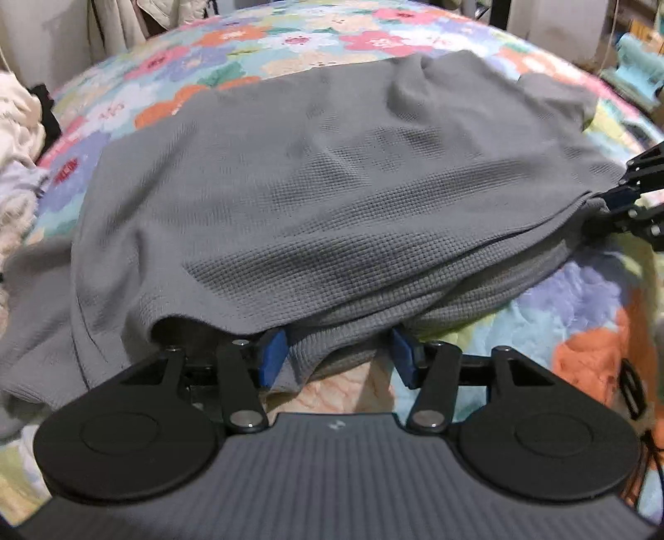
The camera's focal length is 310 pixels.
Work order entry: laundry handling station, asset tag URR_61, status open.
How far into the scene is the grey waffle-knit garment at x=332, y=187, counting from the camera? Tell me briefly.
Somewhere near 18.2 centimeters.
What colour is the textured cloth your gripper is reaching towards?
Grey
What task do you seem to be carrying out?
Folding or handling laundry
Check if pixel x=504, y=23 is closer to camera than pixel x=278, y=215. (yes/no)
no
How far is the floral quilted bed at x=581, y=312 from me, looking through this camera? Use a full sentence.
The camera is 14.8 centimeters from the floral quilted bed at x=581, y=312.
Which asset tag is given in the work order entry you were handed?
URR_61
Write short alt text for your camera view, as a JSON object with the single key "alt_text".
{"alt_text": "A robot gripper at a grey waffle-textured cloth lying on a colourful floral bedspread, with another gripper at the right edge."}
